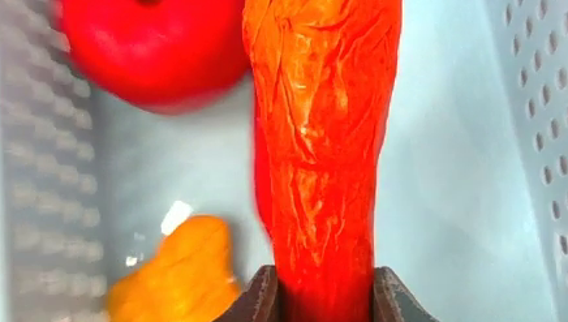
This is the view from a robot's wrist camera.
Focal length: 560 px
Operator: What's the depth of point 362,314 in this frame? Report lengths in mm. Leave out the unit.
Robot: 122
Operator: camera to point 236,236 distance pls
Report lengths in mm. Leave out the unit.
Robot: 256
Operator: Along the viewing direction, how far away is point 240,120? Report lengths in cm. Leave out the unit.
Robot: 27.1
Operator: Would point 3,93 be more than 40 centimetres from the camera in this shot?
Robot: No.
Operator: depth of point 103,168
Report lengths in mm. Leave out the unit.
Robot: 267
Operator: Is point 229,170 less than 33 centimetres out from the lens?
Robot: Yes.
